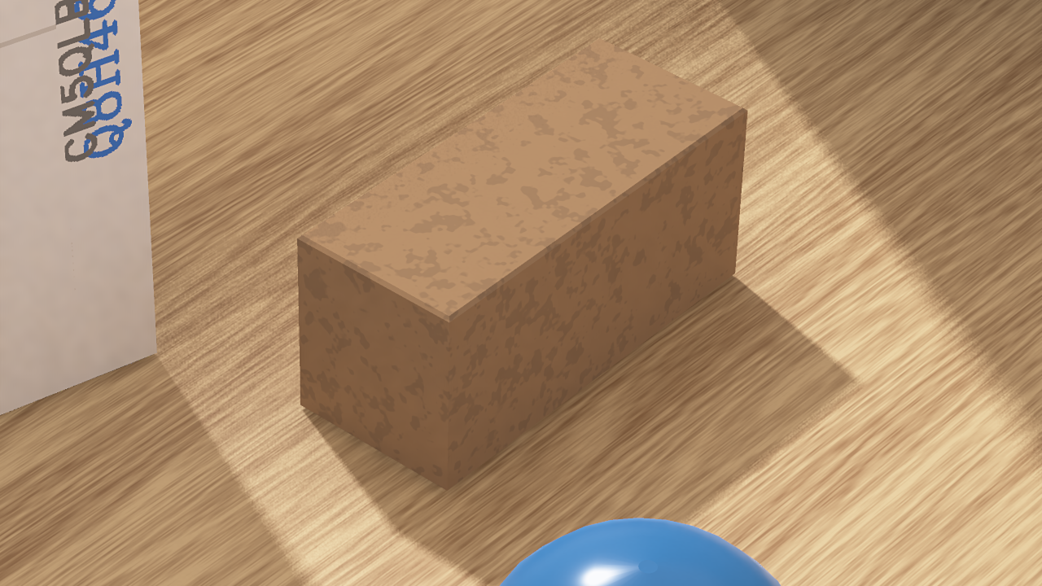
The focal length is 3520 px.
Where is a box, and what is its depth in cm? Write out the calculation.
Location: (518, 260)
Edges: (311, 410), (723, 99)
Size in pixels = sqrt((723 - 311)**2 + (410 - 99)**2) = 516 px
Physical size ~ 11.3 cm
Distance from the camera = focal length * physical size / size in pixels = 3520 * 11.3 / 516 = 77.1 cm
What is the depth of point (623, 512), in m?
0.73
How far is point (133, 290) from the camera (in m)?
0.76
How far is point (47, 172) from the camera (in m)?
0.72
